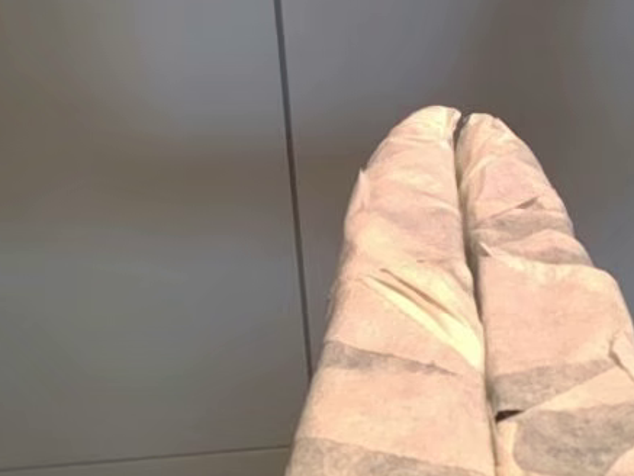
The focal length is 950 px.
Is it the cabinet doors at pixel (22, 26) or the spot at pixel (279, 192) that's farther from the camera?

the spot at pixel (279, 192)

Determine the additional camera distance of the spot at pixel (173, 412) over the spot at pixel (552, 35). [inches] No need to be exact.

13 inches

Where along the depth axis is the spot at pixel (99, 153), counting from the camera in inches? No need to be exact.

28 inches

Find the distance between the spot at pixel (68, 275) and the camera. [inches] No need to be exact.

32 inches

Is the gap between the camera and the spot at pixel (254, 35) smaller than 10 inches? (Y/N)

N

